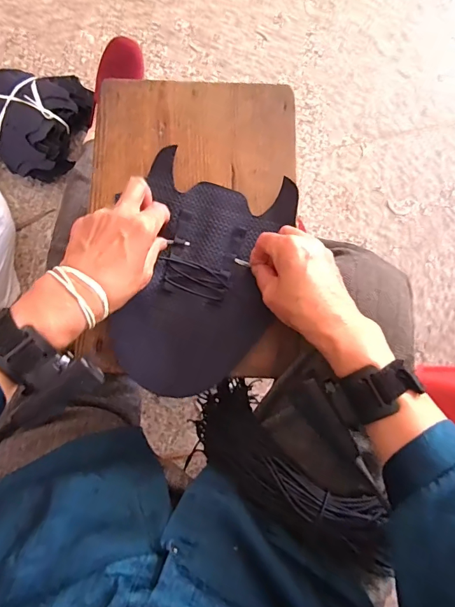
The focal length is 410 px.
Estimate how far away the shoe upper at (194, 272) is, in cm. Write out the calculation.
Opposite edges: (225, 188), (170, 398)
True size ≈ 23.0 cm
Apparent size = √((225 - 170)² + (398 - 188)²) = 217 px
Distance = focal length × true size / apparent size = 410 × 23.0 / 217 = 43.5 cm
